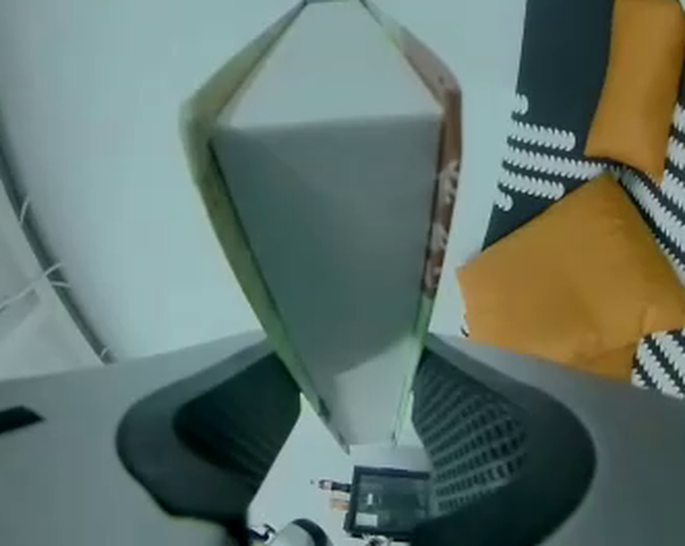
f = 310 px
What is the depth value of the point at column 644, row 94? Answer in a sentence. From the lens, the point at column 644, row 94 is about 0.37 meters away.
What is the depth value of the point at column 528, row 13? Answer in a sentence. From the lens, the point at column 528, row 13 is about 0.45 meters away.
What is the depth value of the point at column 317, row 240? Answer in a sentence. From the lens, the point at column 317, row 240 is about 0.06 meters away.
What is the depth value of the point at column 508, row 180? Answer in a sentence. From the lens, the point at column 508, row 180 is about 0.73 meters away.
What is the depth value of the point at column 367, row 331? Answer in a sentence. From the lens, the point at column 367, row 331 is about 0.09 meters away.
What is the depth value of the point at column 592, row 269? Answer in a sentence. From the lens, the point at column 592, row 269 is about 0.56 meters away.
